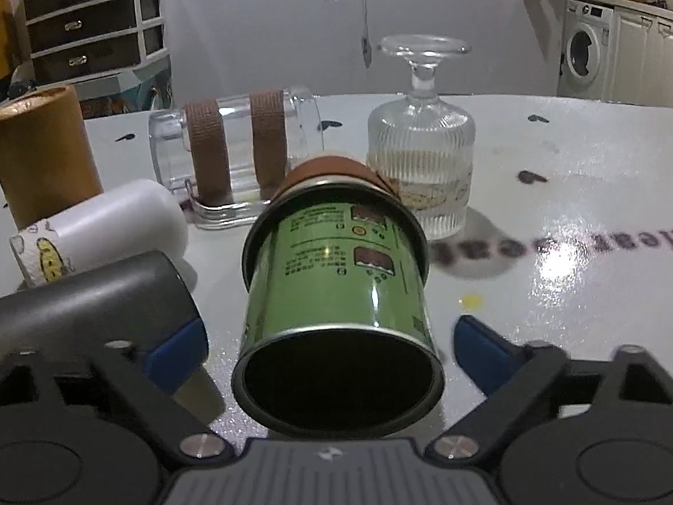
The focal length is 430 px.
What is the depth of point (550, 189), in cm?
32.4
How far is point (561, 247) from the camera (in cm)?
25.9
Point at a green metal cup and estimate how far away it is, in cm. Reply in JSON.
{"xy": [339, 308], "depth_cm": 12.7}
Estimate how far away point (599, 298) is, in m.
0.214
